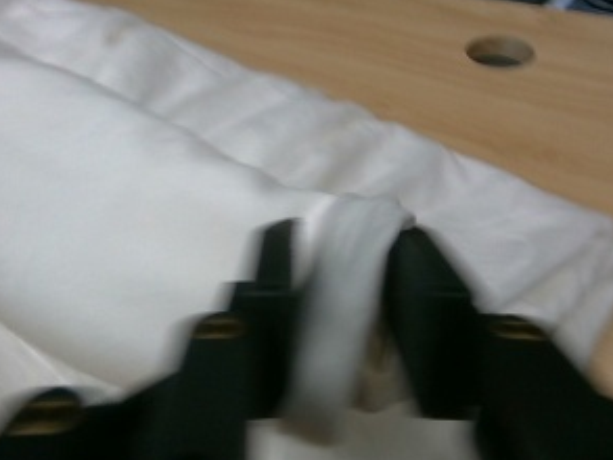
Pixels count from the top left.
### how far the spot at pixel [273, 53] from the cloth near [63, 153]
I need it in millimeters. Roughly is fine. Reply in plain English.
The direct distance between the spot at pixel [273, 53] and the cloth near [63, 153] works out to 249 millimetres.

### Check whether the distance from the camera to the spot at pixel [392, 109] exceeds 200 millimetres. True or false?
True.

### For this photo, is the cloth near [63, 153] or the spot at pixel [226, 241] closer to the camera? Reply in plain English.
For the cloth near [63, 153] versus the spot at pixel [226, 241], closer to the camera is the spot at pixel [226, 241].

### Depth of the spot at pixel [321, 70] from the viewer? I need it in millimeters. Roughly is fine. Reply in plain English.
The spot at pixel [321, 70] is at a depth of 353 millimetres.

